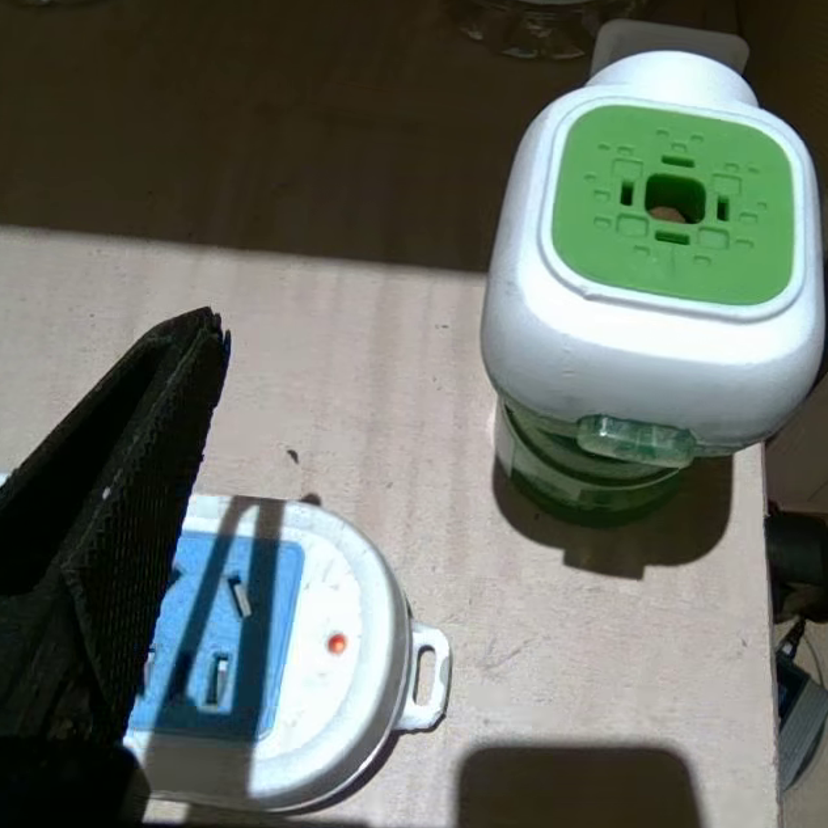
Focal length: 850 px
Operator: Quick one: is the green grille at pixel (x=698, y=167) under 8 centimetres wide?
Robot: yes
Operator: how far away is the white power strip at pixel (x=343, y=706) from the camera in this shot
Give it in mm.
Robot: 149 millimetres or so.
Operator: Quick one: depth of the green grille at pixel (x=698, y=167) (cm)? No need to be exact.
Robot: The green grille at pixel (x=698, y=167) sits about 14 centimetres away.
